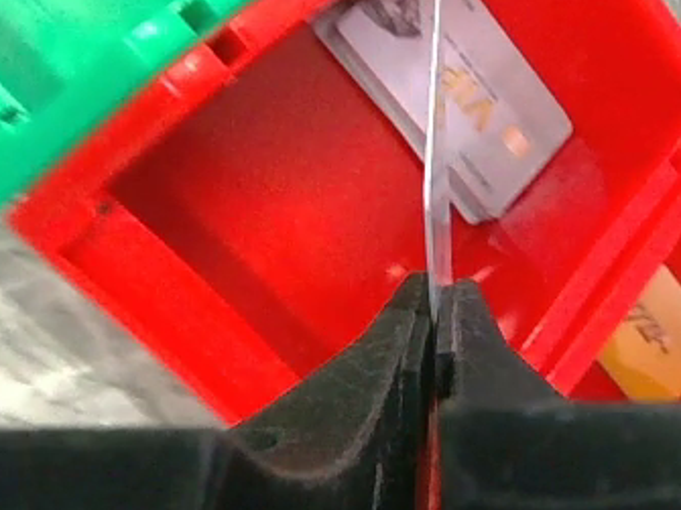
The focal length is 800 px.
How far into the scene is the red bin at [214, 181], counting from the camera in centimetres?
26.2 cm
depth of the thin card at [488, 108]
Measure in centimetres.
28.9 cm
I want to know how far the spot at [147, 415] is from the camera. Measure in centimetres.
25.4 cm
